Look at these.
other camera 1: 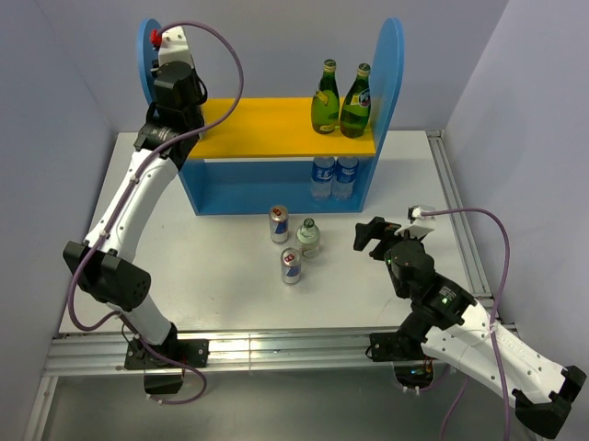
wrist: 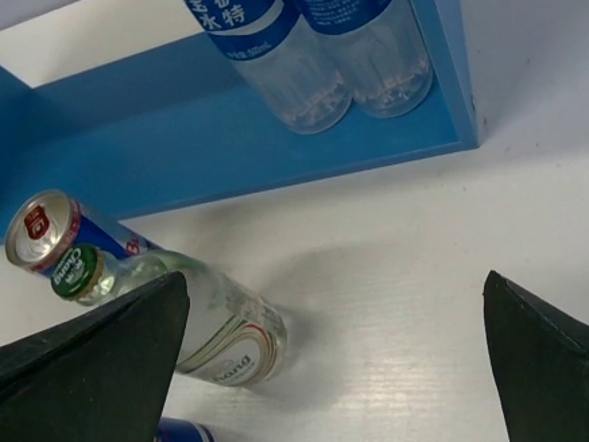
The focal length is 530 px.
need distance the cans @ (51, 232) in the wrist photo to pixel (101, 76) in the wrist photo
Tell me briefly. Around 12.9 inches.
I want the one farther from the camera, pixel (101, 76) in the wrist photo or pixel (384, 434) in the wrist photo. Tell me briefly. Pixel (101, 76) in the wrist photo is further away.
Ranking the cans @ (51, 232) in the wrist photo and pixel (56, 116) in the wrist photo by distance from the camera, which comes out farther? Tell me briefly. Pixel (56, 116) in the wrist photo is deeper.
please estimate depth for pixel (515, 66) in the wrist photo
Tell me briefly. It's 15.2 inches away.
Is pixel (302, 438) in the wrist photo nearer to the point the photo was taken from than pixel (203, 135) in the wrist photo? yes
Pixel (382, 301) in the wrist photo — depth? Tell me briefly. 14.1 inches, roughly.
